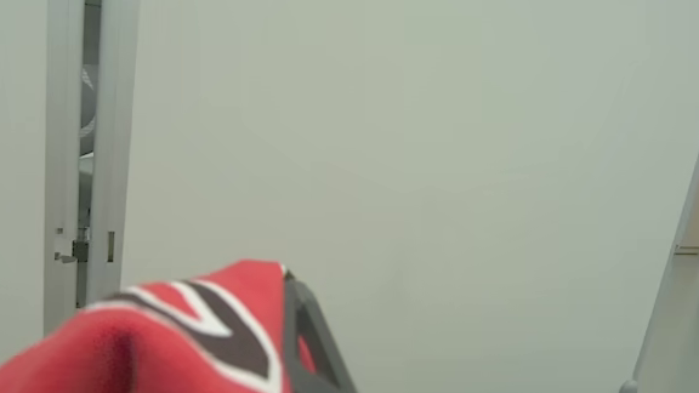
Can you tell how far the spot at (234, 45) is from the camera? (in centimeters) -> Around 61.7 cm.
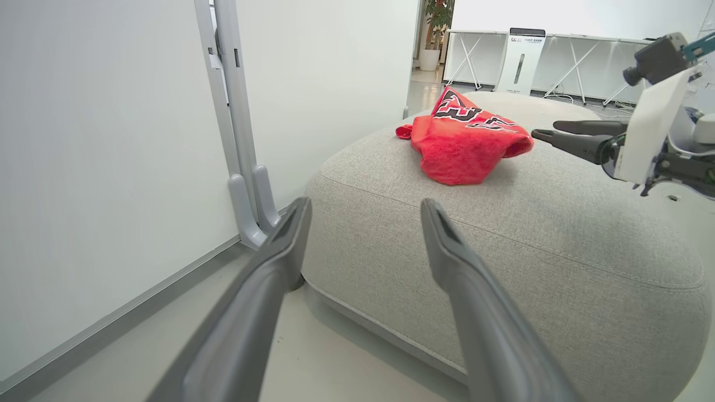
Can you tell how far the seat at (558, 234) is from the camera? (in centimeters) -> Around 29.4 cm.
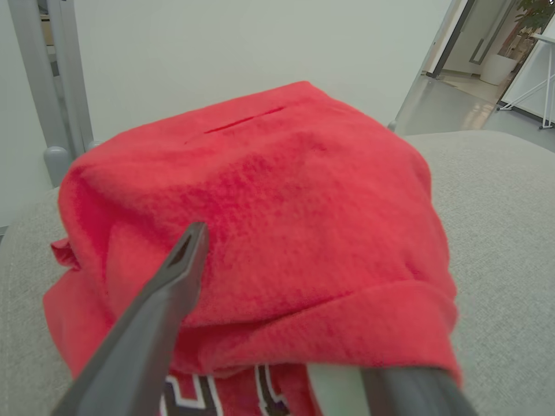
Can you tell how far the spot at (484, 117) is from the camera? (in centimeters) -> Around 235.6 cm.
